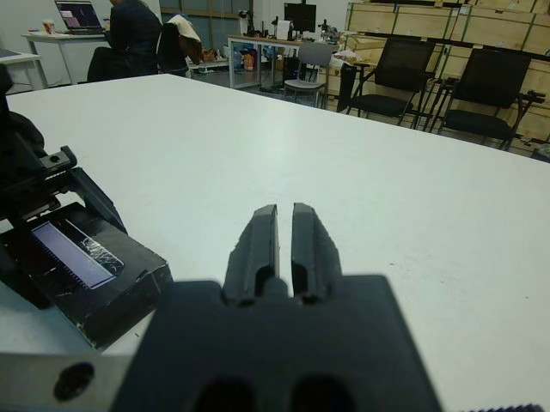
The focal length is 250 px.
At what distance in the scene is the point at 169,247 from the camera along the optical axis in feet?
0.637

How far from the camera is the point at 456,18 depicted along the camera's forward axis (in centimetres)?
207.4

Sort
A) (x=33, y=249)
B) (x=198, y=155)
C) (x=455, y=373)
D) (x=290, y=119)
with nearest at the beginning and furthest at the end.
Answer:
(x=455, y=373)
(x=33, y=249)
(x=198, y=155)
(x=290, y=119)

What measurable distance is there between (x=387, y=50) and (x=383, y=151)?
2.457 meters

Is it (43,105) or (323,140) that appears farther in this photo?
(43,105)

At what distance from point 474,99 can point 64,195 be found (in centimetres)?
266.4

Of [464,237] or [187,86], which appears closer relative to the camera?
[464,237]

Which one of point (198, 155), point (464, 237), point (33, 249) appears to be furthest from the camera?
point (198, 155)

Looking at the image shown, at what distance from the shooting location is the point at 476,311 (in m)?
0.162

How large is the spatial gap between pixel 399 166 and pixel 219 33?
15.939ft

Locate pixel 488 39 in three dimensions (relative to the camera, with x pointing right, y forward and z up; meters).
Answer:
(1.662, 2.004, 1.473)

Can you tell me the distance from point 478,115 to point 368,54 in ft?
3.982

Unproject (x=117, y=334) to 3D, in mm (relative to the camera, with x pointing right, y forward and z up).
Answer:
(-91, 139, -63)

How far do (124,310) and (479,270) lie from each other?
23.9cm

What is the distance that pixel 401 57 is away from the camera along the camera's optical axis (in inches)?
85.69

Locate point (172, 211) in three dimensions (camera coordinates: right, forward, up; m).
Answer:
(-0.101, 0.230, 0.008)

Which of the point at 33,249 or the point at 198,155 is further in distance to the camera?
the point at 198,155

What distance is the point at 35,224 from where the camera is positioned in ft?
0.565

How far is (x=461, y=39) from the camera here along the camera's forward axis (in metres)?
2.102

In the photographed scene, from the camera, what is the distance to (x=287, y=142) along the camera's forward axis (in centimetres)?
36.2

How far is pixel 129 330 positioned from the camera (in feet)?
0.472

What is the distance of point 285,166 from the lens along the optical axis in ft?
1.003

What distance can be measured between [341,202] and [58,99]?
0.583m
